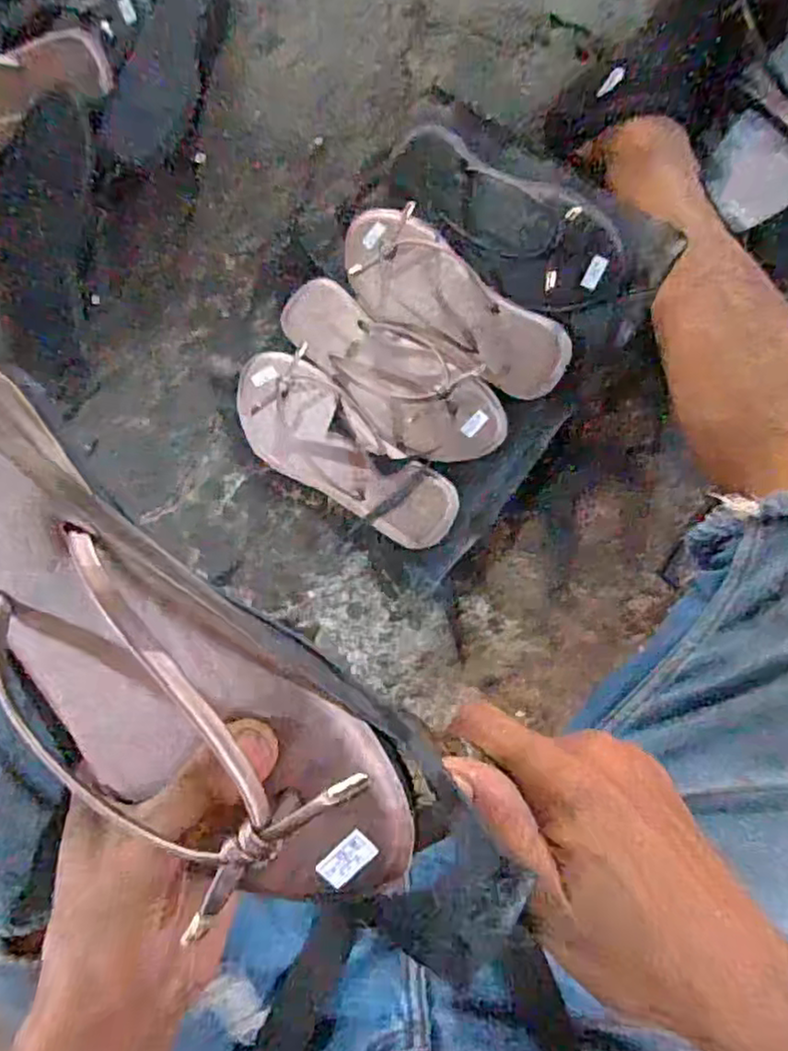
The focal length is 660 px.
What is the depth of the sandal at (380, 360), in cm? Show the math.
Opposite edges: (284, 307), (491, 453)
Physical size ≈ 23.1 cm
Size in pixels = √((491 - 284)² + (453 - 307)²) = 253 px
Depth = focal length × physical size / size in pixels = 660 × 23.1 / 253 = 60.3 cm
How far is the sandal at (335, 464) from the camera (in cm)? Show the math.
Opposite edges: (240, 371), (439, 542)
Physical size ≈ 24.3 cm
Size in pixels = √((439 - 240)² + (542 - 371)²) = 262 px
Depth = focal length × physical size / size in pixels = 660 × 24.3 / 262 = 61.2 cm
